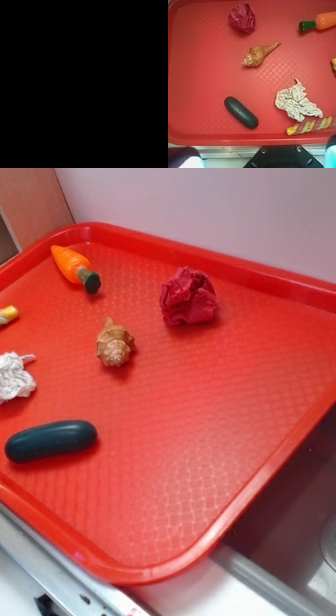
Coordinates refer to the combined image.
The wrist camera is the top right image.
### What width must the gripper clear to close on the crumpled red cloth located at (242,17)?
I'd put it at 4.6 cm.

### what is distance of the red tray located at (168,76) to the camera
That's 29.1 cm.

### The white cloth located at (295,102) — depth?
About 26.4 cm from the camera.

